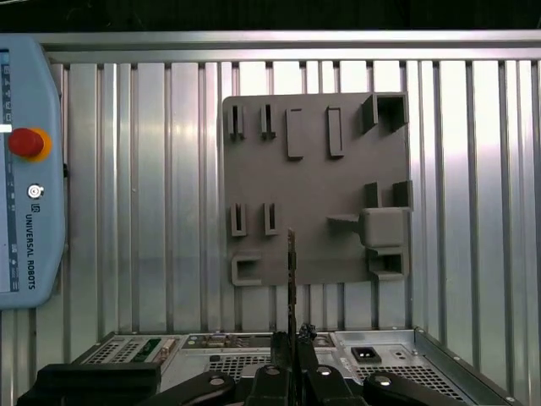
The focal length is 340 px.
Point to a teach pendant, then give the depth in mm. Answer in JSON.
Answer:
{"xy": [29, 169], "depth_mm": 351}

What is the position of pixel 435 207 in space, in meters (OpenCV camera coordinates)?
(0.194, 0.000, 0.388)

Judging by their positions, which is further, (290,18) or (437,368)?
(290,18)

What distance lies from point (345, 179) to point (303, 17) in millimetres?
1012

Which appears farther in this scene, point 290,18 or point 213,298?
point 290,18

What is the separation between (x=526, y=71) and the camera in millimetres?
395

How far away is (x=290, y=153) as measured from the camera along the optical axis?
37.0cm

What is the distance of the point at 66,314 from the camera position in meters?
0.381

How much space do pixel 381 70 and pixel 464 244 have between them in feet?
0.740

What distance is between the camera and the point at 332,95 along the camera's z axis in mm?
384

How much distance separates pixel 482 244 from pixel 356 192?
0.162 m

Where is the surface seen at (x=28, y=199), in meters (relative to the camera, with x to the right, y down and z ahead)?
(-0.255, -0.009, 0.350)

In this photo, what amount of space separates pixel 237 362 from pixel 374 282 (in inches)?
7.16

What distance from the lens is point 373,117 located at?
1.138 feet

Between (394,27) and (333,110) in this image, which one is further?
(394,27)

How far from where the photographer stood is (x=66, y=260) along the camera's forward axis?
383mm

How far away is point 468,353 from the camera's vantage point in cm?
38.5

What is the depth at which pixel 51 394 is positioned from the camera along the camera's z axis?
0.234 meters
